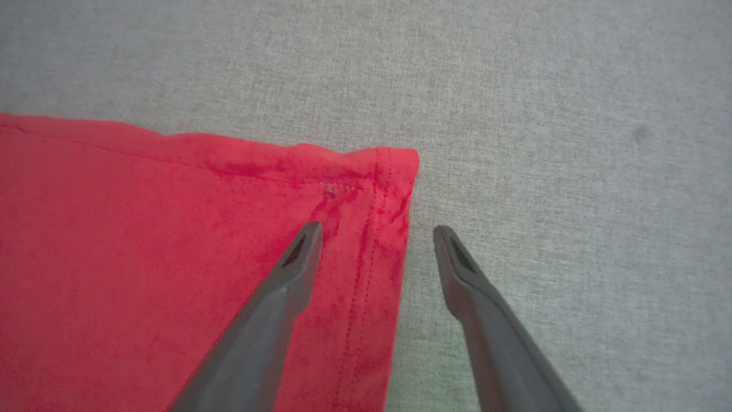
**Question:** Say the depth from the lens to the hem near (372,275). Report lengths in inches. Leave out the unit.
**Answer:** 4.2

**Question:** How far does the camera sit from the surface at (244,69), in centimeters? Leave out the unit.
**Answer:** 13.2

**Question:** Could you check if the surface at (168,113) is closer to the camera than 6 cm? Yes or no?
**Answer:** No.

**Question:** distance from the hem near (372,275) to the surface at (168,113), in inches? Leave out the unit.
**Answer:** 4.6

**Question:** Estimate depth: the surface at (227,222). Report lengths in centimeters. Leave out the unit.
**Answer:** 11.3

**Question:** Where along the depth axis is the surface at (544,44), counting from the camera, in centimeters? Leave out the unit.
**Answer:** 13.8

